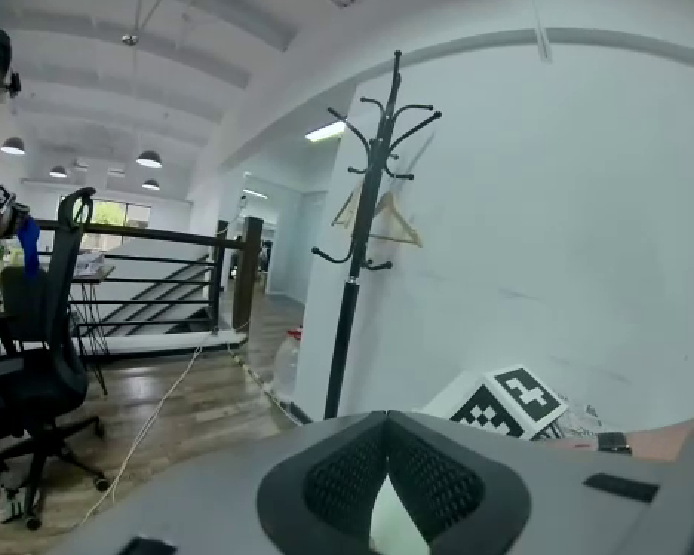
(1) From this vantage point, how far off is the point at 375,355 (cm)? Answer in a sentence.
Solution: The camera sees the point at 375,355 at a depth of 89.4 cm.
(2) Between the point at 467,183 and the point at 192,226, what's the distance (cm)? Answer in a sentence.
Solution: The point at 467,183 and the point at 192,226 are 572.4 cm apart.
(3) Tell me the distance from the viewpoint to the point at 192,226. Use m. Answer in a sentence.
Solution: In camera coordinates, the point at 192,226 has a depth of 4.733 m.
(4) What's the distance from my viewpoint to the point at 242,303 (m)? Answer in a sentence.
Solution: From the viewpoint of this photo, the point at 242,303 is 2.259 m away.
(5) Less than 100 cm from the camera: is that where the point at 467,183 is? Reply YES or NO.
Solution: YES
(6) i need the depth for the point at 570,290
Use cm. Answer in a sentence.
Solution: From the lens, the point at 570,290 is about 44.2 cm away.
